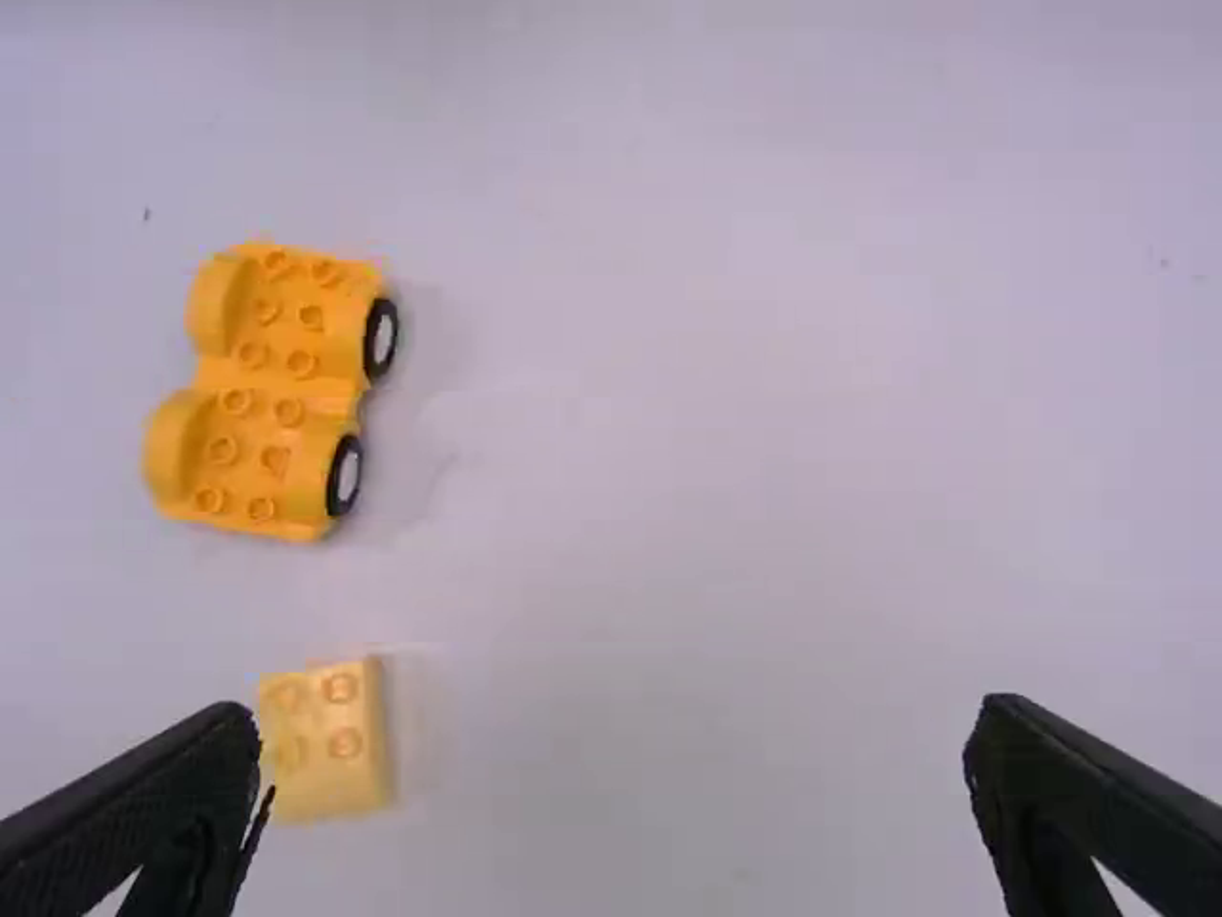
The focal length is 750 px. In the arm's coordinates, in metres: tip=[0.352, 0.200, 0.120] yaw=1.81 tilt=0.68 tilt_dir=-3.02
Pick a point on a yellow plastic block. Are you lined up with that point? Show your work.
Yellow plastic block: pixel (319, 715)
Spot straight below the gripper: (577, 677)
Gap right in the picture ≈ -0.076 m
Gap up in the picture ≈ -0.009 m
Picture right, in the arm's axes = (cos(yaw), sin(yaw)) = (cos(1.81), sin(1.81)) = (-0.237, 0.972)
Picture up, in the arm's axes = (-sin(yaw), cos(yaw)) = (-0.972, -0.237)
Move = gap right × picture right + gap up × picture up = -0.076 × (-0.237, 0.972) + (-0.009) × (-0.972, -0.237) = (0.027, -0.072) m
Target = tip + move = (0.352, 0.200) + (0.027, -0.072) = (0.379, 0.128) m
Distance to move = √(0.027² + (-0.072)²) = 0.077 m
Lined up (within 0.02 m)? 0.077 ≥ 0.02, so no
